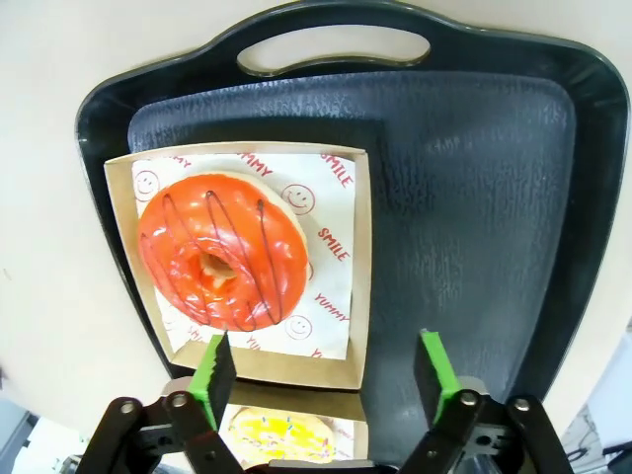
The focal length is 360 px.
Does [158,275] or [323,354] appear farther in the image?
[323,354]

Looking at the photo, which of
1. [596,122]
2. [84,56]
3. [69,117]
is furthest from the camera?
[69,117]

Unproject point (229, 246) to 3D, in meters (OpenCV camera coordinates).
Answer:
(-0.040, 0.000, 0.154)

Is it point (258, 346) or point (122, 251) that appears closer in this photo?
point (122, 251)

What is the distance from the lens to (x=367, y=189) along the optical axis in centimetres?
15.8

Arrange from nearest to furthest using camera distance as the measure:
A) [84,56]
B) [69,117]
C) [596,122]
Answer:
[596,122] → [84,56] → [69,117]

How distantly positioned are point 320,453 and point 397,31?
28.8 cm

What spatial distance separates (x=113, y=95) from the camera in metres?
0.15

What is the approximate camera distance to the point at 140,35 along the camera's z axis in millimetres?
148

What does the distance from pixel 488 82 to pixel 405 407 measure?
24.1 cm

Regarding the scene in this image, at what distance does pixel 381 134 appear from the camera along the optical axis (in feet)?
0.54

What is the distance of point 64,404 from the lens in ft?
1.33

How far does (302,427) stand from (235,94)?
0.745ft

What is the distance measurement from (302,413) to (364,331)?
8.7 cm

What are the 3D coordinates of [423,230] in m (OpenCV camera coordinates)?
(0.055, -0.008, 0.187)

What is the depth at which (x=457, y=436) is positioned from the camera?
7.5 cm

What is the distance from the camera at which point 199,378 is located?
10.5cm

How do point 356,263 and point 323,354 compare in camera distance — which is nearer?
point 356,263

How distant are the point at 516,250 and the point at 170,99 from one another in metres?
0.21

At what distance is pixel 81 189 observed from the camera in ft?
0.67

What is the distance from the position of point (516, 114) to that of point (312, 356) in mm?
185

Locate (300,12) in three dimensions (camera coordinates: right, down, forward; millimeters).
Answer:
(-8, -87, 114)

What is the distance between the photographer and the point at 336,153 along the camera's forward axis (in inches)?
6.20
